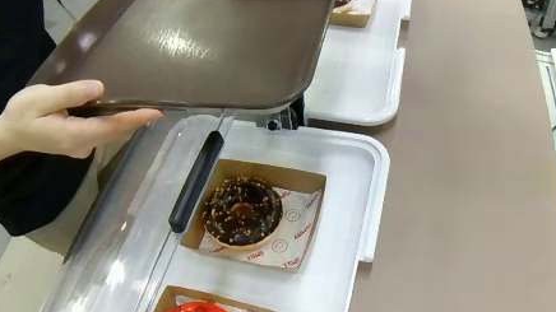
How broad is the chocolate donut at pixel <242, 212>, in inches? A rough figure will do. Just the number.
4
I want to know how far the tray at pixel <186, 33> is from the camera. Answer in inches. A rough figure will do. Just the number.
17
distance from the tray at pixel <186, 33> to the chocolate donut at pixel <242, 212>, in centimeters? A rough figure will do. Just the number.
21
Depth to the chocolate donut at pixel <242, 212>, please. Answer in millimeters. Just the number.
533
